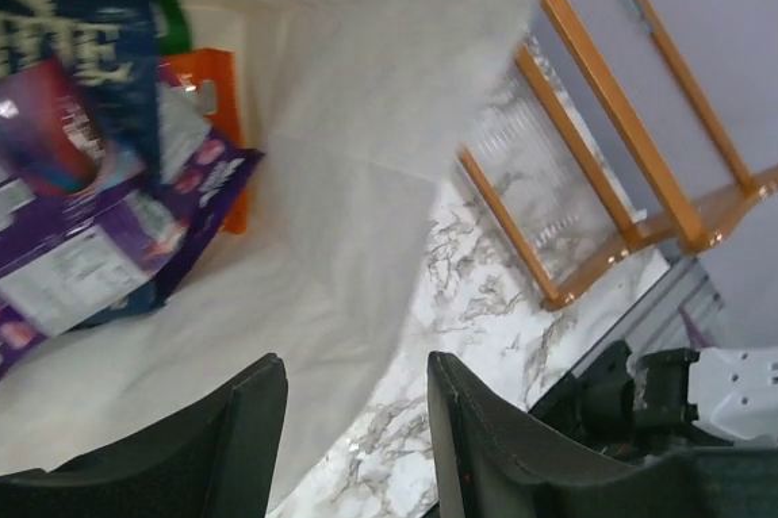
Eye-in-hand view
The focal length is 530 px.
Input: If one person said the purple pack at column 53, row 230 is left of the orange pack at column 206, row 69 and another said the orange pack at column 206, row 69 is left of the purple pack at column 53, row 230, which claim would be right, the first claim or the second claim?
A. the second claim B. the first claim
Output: B.
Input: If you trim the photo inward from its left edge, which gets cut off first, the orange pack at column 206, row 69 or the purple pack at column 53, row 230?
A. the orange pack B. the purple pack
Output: B.
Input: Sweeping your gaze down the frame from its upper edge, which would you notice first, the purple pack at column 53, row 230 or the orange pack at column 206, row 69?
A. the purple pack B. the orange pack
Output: B.
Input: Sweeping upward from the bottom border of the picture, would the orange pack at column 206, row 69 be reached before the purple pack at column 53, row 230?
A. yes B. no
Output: B.
